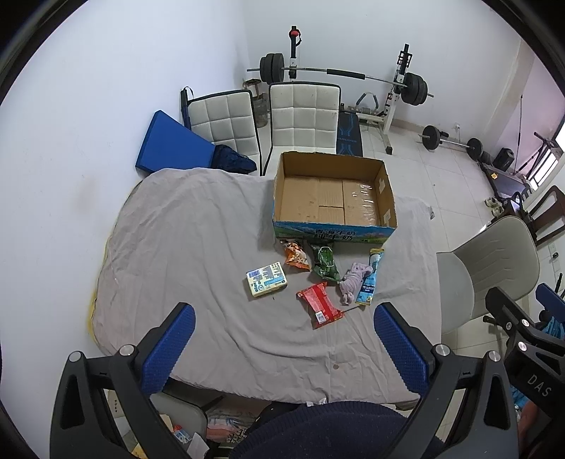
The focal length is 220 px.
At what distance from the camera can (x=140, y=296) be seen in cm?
54.1

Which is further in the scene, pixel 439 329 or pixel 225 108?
pixel 225 108

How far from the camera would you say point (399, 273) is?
0.562 m

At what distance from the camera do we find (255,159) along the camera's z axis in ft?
4.044

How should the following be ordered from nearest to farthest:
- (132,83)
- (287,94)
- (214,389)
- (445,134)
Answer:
1. (214,389)
2. (132,83)
3. (287,94)
4. (445,134)

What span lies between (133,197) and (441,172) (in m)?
2.494

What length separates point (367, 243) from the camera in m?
0.608

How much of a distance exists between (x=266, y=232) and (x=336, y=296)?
0.889 ft

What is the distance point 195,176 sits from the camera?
746mm

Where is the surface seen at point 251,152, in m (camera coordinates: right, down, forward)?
(-0.201, -0.527, 1.229)

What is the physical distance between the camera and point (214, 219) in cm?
66.4

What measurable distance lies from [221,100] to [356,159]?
816mm

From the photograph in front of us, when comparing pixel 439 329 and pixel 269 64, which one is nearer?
pixel 439 329

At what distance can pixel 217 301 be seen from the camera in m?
0.545

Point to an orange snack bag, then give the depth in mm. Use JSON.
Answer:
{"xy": [297, 256], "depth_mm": 556}

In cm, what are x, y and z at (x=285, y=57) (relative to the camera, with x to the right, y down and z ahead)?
(0.7, -169.0, 147.8)

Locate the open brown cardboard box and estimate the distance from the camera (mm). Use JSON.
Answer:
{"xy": [332, 198], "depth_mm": 681}

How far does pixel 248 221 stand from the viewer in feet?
2.154

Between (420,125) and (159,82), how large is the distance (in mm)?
2617
